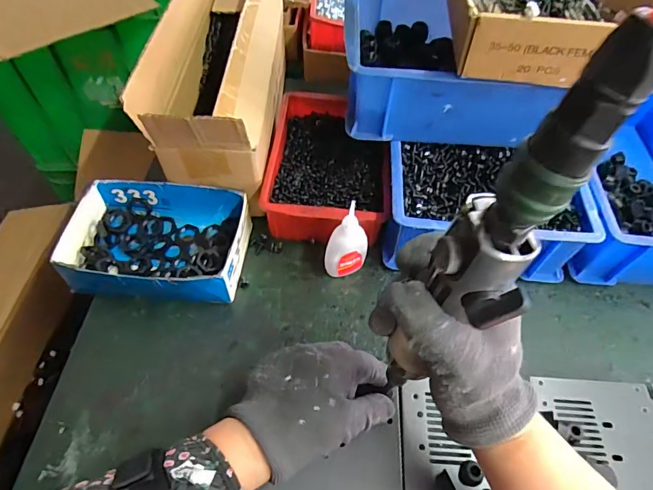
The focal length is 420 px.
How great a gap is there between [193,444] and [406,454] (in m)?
0.166

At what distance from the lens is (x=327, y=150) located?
51.1 cm

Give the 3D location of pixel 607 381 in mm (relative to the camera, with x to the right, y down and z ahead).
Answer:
(264, 128, 382)

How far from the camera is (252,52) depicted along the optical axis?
0.484 metres

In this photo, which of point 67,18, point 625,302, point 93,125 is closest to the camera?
point 625,302

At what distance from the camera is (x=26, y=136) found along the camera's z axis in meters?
0.983

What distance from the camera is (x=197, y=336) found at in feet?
1.320

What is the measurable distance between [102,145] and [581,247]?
2.707ft

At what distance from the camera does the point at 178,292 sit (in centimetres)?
39.3

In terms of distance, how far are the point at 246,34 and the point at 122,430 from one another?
43.2 centimetres

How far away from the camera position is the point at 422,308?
214 mm

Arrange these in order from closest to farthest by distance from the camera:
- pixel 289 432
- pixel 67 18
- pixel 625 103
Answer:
pixel 625 103 < pixel 289 432 < pixel 67 18

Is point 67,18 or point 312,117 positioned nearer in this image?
point 312,117

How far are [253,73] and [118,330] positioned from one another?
0.302 m

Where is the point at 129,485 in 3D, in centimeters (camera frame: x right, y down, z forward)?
(-11.7, 14.3, 25.0)

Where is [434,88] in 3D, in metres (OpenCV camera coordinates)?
(0.105, -0.152, 0.407)

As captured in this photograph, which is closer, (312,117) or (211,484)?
(211,484)

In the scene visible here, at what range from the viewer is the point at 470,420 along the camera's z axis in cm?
23.0

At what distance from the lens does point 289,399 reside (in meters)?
0.294

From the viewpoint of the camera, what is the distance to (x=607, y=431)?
13.84 inches

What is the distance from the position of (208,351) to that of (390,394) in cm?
17.2

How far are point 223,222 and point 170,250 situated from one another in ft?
0.207

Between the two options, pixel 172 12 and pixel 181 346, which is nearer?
pixel 181 346
